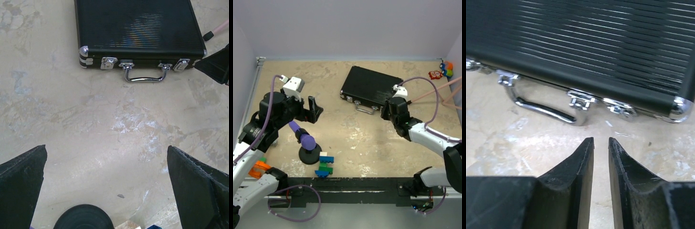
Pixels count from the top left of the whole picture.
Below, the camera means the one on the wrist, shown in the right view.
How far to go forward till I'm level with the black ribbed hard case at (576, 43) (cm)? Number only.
8.9
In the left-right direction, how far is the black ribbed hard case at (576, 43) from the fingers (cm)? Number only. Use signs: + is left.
2.0
